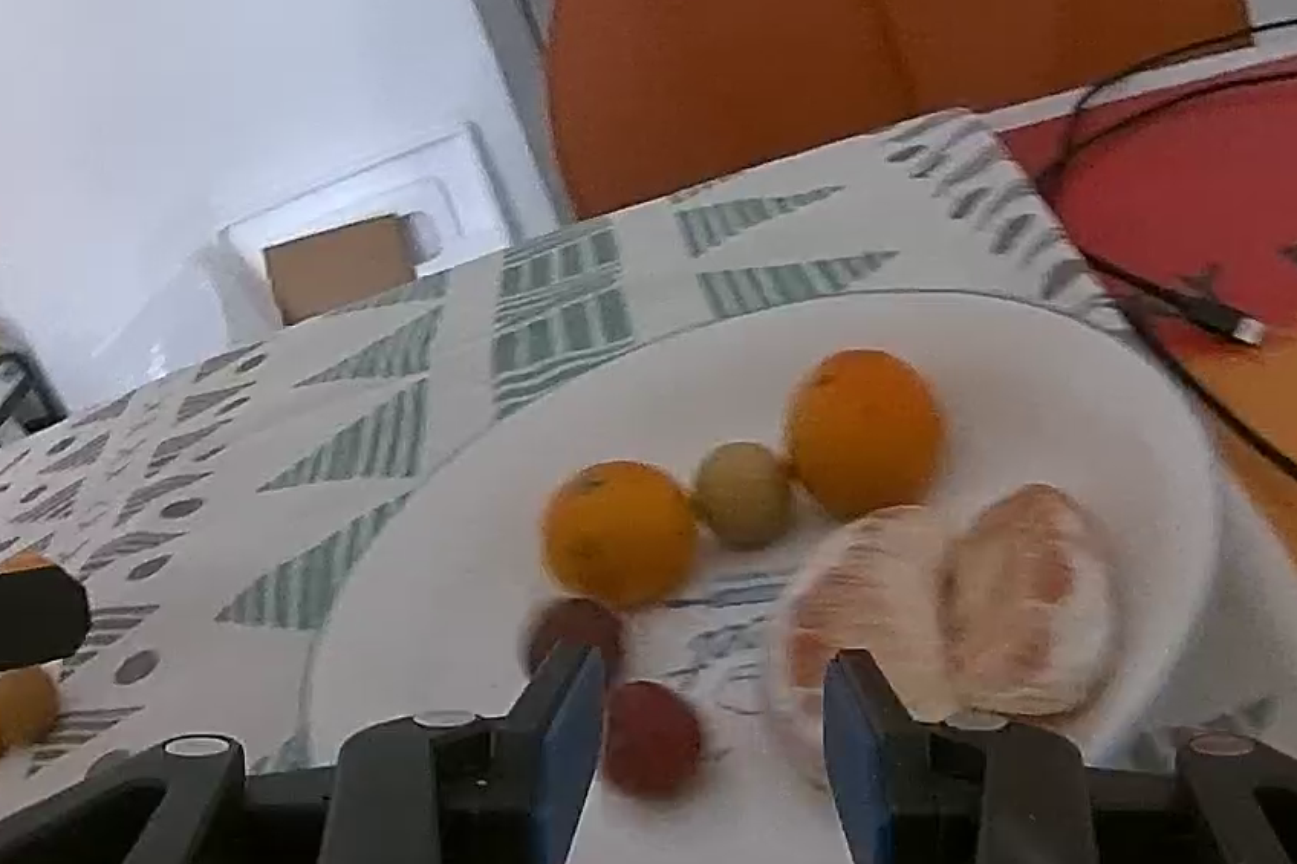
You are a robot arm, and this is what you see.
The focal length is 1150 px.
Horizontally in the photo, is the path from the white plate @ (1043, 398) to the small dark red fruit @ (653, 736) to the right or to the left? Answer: left
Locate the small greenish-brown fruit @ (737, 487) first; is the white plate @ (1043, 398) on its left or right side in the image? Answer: right
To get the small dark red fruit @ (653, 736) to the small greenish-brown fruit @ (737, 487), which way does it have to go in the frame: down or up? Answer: up
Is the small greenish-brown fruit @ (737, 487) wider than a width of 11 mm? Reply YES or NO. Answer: YES
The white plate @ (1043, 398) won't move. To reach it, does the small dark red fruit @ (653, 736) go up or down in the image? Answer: up
